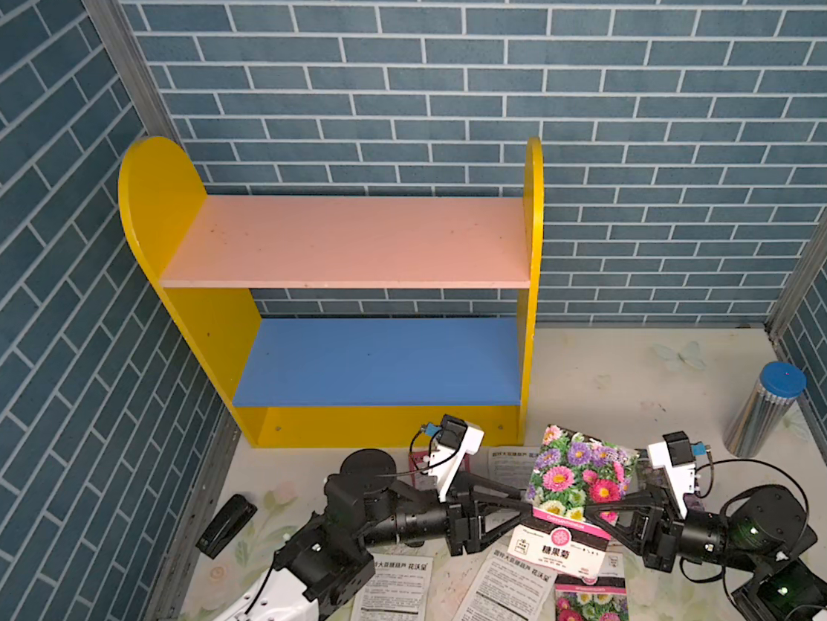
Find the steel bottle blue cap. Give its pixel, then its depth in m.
(767, 401), 0.901 m
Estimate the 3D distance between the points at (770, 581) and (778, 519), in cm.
9.5
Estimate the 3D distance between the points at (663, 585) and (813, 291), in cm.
70.4
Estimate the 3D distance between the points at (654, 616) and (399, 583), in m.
0.40
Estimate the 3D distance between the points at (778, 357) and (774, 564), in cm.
81.2
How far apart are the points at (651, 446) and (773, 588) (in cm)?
19.6
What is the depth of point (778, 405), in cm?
89.8
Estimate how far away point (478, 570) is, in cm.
87.9
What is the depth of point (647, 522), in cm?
62.6
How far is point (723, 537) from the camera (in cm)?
62.1
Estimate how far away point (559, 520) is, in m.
0.66
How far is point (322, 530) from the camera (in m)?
0.61
